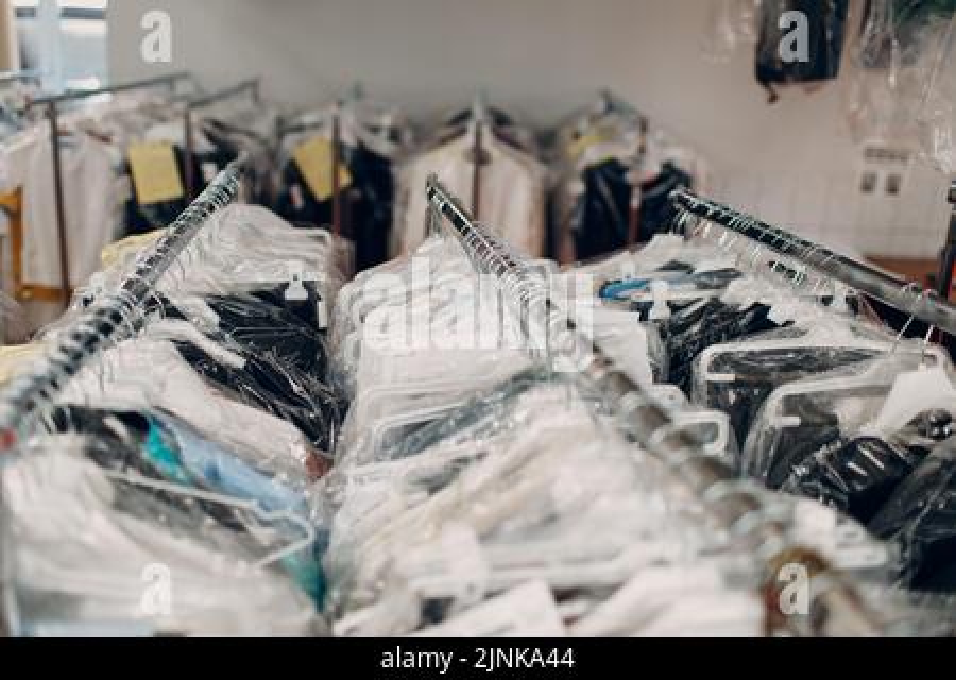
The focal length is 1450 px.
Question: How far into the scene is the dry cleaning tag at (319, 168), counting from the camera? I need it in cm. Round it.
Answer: approx. 472cm

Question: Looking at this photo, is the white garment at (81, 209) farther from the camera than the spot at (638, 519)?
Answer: yes

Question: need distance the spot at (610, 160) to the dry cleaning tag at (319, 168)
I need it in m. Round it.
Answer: approx. 0.95m

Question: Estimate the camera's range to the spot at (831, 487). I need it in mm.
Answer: approx. 2521mm

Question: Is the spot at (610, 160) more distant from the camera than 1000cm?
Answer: no

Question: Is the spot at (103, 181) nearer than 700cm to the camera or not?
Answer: yes

